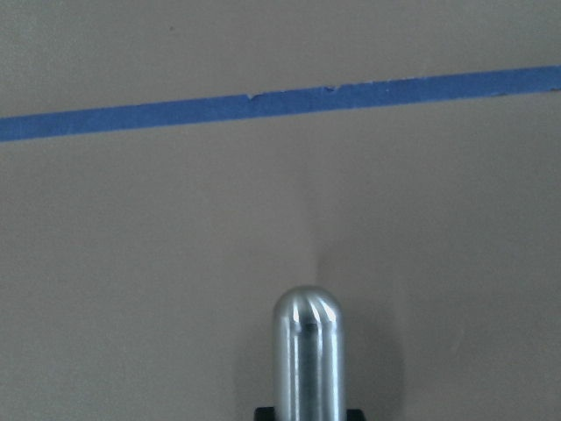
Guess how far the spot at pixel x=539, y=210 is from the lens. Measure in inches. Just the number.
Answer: 6.3
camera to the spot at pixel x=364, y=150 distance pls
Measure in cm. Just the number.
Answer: 16.3
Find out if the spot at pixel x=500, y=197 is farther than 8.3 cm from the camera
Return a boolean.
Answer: true
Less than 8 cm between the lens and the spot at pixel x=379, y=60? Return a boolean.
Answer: false
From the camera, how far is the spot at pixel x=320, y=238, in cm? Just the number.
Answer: 16.4
